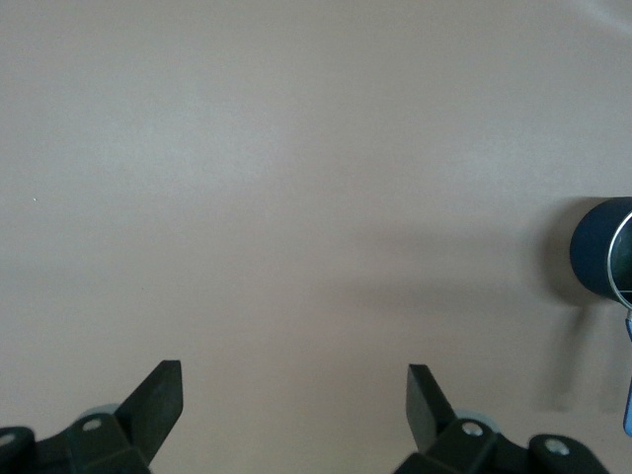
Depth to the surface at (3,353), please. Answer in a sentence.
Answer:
The estimated depth of the surface at (3,353) from the camera is 60.6 centimetres.
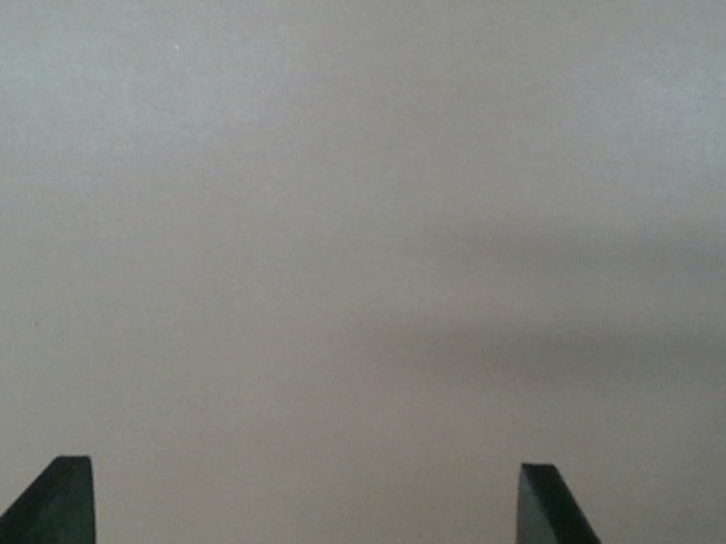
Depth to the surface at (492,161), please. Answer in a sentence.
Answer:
The estimated depth of the surface at (492,161) from the camera is 59.0 centimetres.
